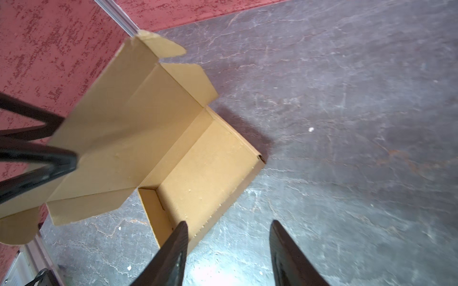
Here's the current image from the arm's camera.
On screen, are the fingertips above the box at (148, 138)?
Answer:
No
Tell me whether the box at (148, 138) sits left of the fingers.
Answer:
Yes
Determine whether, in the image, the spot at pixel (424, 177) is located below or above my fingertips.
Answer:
Above
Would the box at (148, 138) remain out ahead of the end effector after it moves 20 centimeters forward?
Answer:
No
